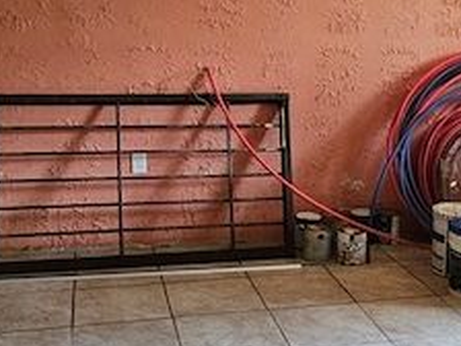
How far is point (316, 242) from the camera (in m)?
4.398
